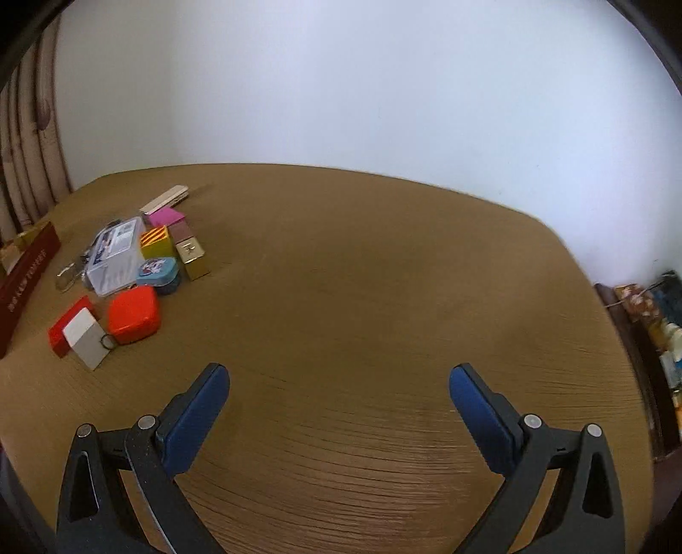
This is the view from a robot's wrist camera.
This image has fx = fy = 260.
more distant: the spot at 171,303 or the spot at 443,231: The spot at 443,231
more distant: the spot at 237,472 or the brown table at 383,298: The brown table at 383,298
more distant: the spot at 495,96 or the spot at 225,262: The spot at 495,96
